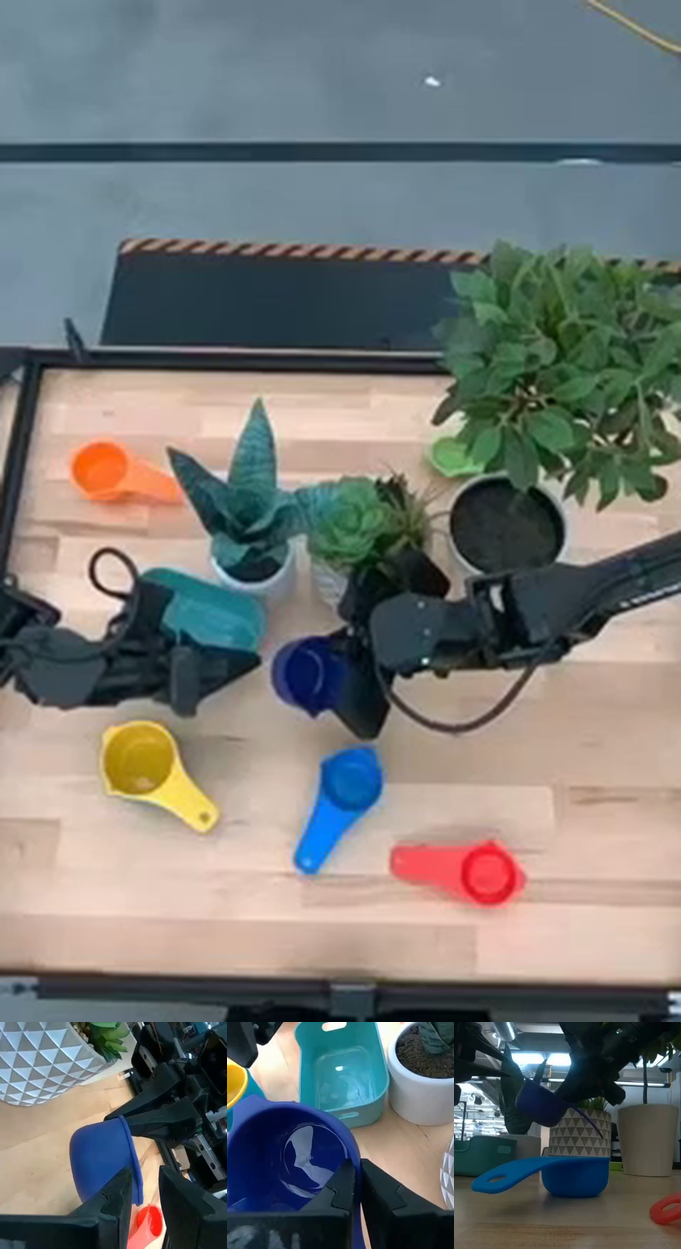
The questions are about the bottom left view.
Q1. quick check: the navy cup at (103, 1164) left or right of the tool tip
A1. left

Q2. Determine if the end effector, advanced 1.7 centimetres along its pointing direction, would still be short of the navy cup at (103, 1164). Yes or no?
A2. yes

